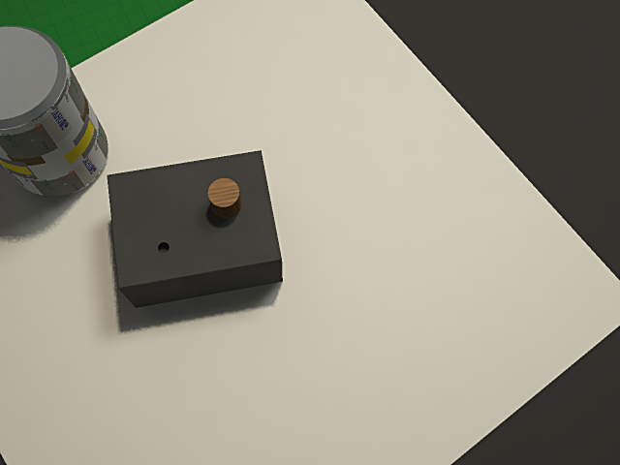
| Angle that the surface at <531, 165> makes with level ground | 0° |
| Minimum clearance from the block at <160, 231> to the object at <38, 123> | 3 cm |
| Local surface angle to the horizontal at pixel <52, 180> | 90° |
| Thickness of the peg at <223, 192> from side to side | 2 cm |
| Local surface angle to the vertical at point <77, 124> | 0° |
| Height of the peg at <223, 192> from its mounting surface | 2 cm |
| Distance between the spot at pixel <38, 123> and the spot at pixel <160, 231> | 10 cm |
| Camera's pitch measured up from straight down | 20° |
